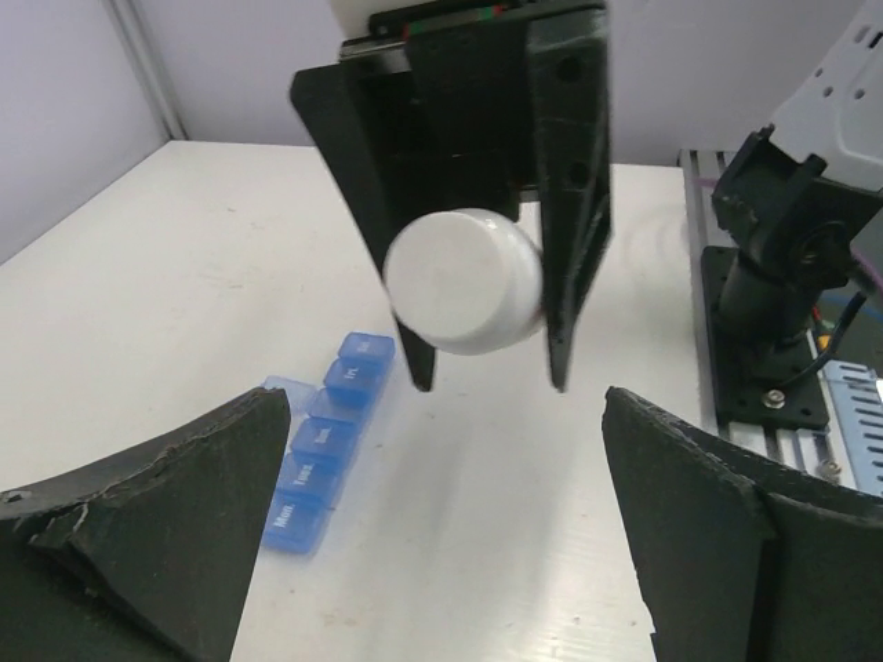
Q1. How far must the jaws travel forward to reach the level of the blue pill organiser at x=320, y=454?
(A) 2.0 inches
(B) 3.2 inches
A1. (B)

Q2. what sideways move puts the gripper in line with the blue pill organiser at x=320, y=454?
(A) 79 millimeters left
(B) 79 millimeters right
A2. (A)

